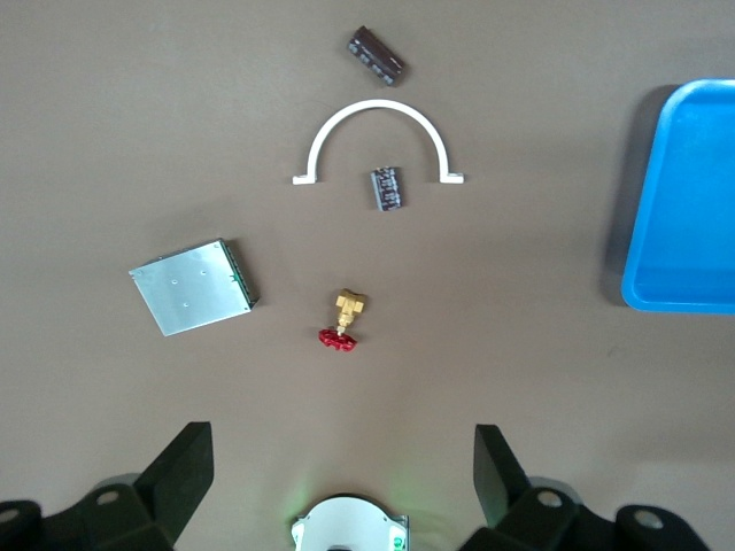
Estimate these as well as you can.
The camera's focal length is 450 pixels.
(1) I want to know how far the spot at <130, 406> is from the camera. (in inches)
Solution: 26.8in
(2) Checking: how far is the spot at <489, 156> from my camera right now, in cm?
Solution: 52.3cm
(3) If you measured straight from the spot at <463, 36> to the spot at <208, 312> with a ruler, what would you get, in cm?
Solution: 44.7cm
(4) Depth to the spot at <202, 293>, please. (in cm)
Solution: 56.4cm
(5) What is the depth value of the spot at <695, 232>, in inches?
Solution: 21.2in
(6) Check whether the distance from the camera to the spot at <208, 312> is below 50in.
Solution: Yes
